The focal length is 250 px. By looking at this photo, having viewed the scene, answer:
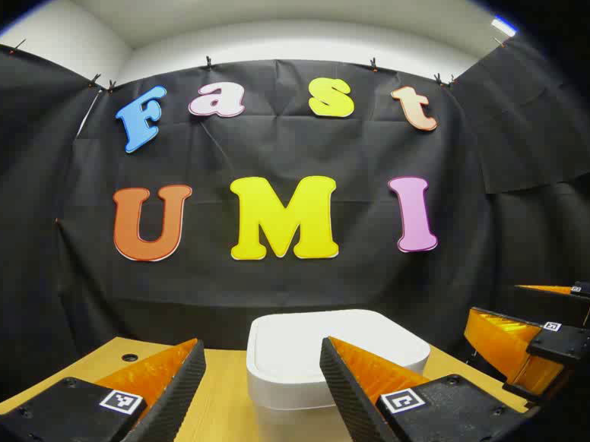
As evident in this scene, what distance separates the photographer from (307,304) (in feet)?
2.332

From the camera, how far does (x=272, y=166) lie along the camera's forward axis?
0.771 m

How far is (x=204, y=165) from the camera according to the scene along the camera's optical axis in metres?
0.737

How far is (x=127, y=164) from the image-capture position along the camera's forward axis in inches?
27.46

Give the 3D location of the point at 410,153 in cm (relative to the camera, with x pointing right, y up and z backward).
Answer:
(45.0, 30.3, -83.2)

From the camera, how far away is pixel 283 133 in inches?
31.29

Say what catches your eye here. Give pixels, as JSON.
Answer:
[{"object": "wooden table", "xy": [210, 434]}, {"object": "white desktop garbage bin", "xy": [294, 373]}]

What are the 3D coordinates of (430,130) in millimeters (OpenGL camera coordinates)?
(569, 436, -832)

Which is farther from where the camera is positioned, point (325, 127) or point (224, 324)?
point (325, 127)

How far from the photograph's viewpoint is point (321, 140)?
811 millimetres

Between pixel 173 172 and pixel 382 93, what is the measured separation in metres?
0.920

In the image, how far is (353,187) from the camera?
0.794m

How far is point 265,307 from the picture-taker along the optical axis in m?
0.687

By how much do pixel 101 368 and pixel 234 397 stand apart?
38.9 cm

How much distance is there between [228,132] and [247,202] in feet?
0.972

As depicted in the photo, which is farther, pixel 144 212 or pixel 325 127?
pixel 325 127

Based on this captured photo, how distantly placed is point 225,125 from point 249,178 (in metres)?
0.250
